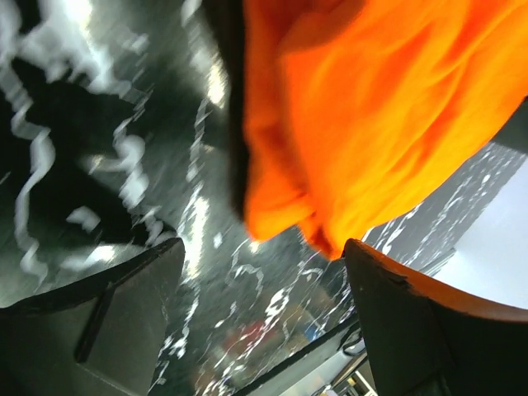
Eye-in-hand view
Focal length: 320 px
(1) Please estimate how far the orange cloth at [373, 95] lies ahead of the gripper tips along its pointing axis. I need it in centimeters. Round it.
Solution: 2 cm or so.
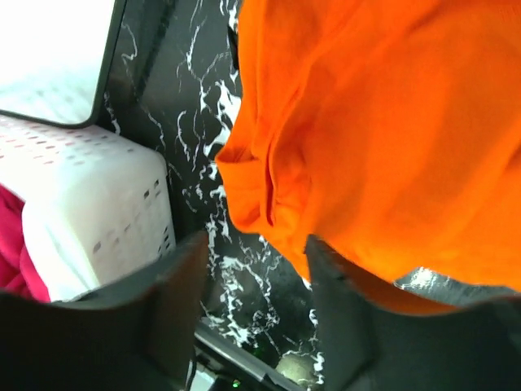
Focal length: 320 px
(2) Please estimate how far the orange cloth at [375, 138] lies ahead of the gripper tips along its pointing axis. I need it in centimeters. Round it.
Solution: 3 cm or so.
